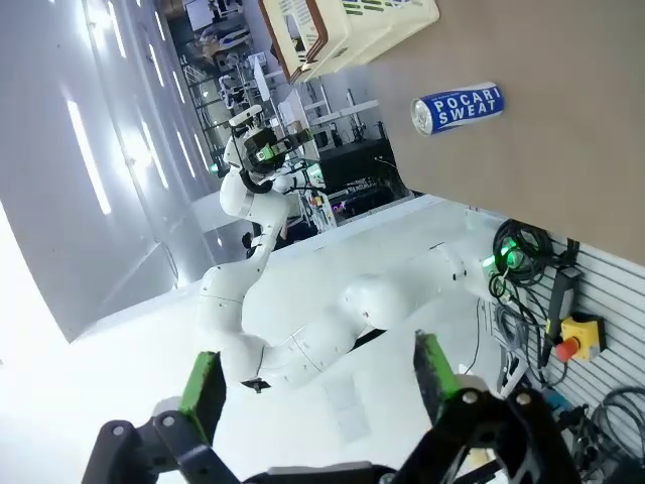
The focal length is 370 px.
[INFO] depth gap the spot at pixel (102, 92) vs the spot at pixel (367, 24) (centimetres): 259.1
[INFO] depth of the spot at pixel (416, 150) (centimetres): 70.3
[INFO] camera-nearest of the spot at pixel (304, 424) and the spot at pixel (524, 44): spot at pixel (524, 44)
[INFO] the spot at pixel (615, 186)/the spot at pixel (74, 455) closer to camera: spot at pixel (615, 186)
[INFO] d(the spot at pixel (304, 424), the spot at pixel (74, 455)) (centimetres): 99.6
